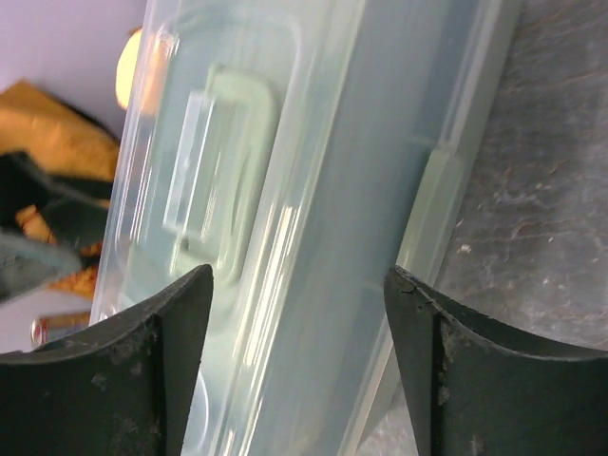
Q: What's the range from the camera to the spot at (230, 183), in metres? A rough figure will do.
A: Approximately 0.20 m
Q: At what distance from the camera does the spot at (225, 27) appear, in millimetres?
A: Approximately 206 mm
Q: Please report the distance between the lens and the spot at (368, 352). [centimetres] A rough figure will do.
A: Approximately 27 cm
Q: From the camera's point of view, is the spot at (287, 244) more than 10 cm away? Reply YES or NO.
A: YES
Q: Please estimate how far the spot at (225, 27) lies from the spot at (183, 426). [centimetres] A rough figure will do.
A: Approximately 20 cm
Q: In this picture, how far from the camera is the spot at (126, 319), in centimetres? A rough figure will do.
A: Approximately 9 cm
